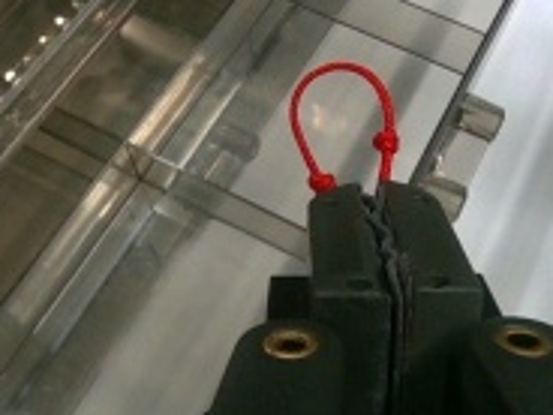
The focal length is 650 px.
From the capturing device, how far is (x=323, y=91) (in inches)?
10.49

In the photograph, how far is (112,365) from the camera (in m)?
0.219

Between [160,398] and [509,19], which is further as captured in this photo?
[509,19]

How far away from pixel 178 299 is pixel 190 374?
0.027 m

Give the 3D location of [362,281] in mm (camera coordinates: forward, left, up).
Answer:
(76, -10, -9)

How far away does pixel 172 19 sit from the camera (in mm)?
170

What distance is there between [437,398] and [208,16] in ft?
0.426

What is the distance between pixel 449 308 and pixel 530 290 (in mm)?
163

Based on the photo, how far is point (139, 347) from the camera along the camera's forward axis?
22.2 centimetres

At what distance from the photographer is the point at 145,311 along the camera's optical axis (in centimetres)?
22.7

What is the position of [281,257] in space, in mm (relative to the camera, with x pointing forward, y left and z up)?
(234, -2, -18)

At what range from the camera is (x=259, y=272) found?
0.232m

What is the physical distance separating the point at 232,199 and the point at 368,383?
167 mm

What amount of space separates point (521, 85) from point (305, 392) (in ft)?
0.763

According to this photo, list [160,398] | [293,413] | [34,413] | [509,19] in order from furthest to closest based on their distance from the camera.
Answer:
[509,19]
[160,398]
[34,413]
[293,413]

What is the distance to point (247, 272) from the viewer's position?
23.2 centimetres

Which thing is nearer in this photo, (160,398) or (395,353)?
(395,353)

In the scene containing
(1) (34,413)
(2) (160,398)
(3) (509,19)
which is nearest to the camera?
(1) (34,413)

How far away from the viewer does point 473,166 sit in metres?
0.154

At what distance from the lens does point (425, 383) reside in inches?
3.03

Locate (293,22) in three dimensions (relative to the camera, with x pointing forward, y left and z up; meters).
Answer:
(0.243, -0.006, 0.068)

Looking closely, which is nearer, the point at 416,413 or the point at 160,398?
the point at 416,413

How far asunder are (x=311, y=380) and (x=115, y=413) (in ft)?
0.547
